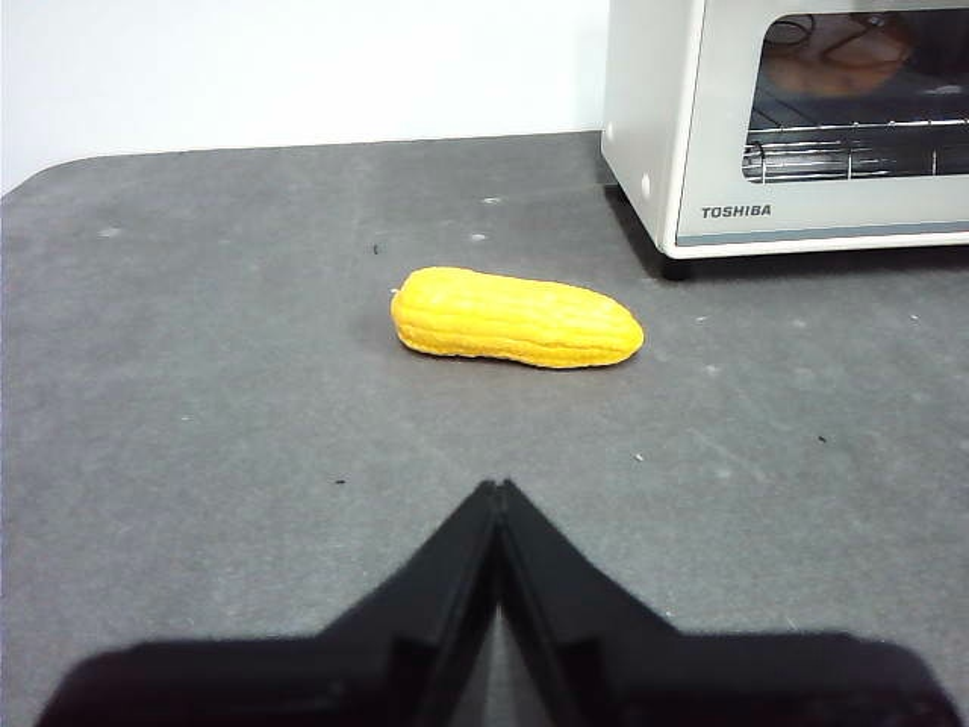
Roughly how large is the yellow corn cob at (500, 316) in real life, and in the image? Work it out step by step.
Actual size: about 13.4 cm
Edge pixels: (391, 304), (642, 333)
Apparent size = sqrt((642 - 391)^2 + (333 - 304)^2) = 253 px
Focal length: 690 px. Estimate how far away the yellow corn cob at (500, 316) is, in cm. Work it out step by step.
Depth = focal length * actual size / apparent size = 690 * 13.4 / 253 = 36.5 cm
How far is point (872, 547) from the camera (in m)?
0.262
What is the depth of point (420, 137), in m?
0.730
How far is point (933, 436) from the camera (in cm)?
31.3
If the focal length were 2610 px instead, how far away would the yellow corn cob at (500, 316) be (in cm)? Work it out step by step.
Depth = focal length * actual size / apparent size = 2610 * 13.4 / 253 = 138.2 cm
